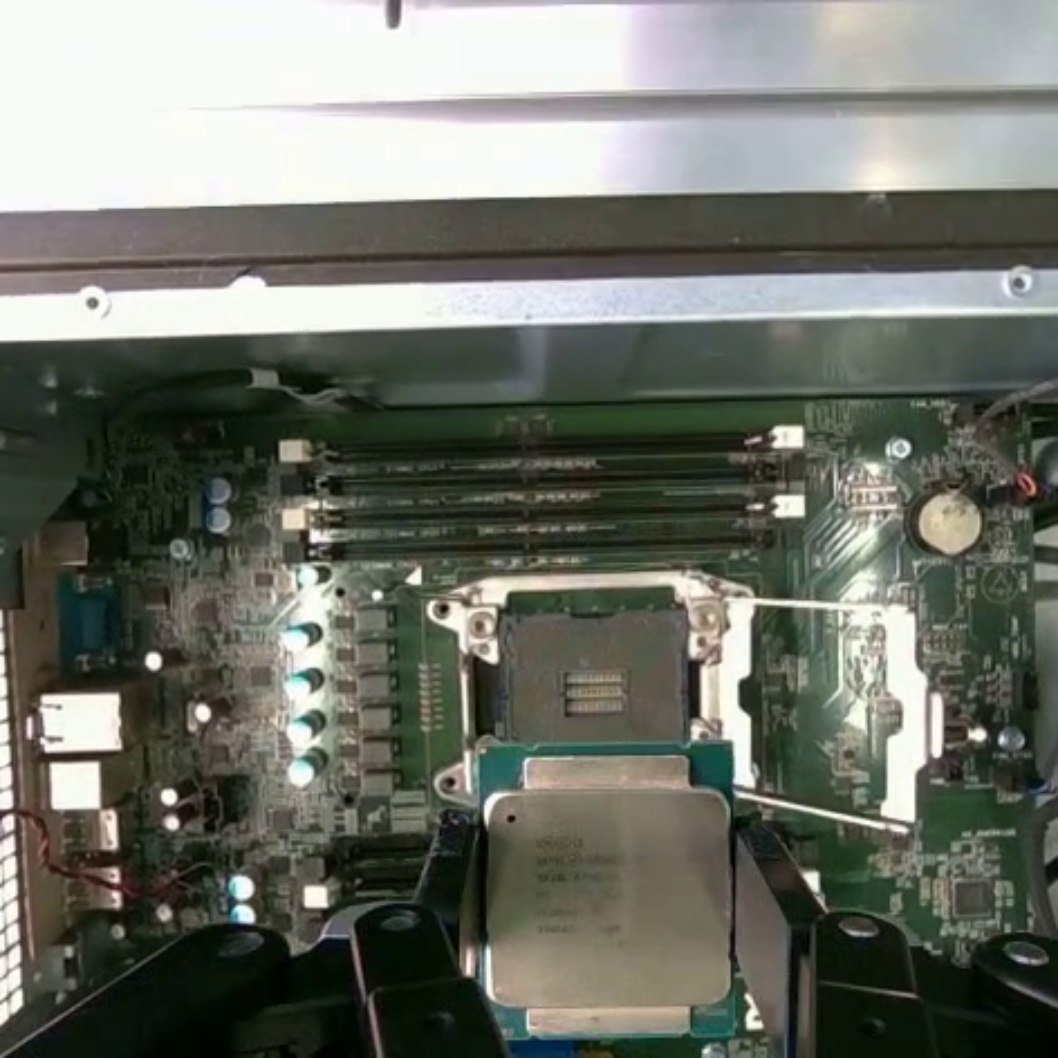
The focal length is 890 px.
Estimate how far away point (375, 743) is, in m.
0.277
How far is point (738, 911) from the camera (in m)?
0.146
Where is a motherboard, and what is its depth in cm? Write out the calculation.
Pixel: (353, 606)
Edges: (72, 680), (1034, 680)
Size in pixels = 1034 - 72 = 962 px
Physical size ≈ 29.8 cm
Depth = focal length × physical size / size in pixels = 890 × 29.8 / 962 = 27.6 cm
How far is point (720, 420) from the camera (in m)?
0.282
